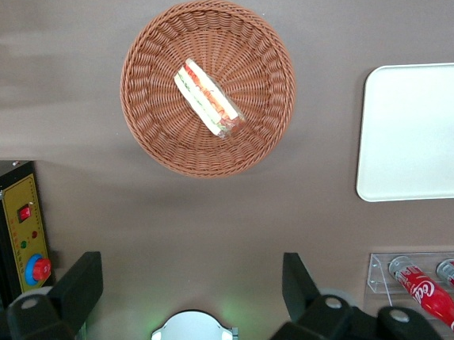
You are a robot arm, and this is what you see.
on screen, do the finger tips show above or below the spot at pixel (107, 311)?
above
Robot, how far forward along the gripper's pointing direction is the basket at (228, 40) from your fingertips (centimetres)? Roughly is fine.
roughly 40 centimetres
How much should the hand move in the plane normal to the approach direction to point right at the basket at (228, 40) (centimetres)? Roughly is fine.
right by 3 centimetres and up by 19 centimetres
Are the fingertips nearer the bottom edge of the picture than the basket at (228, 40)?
yes
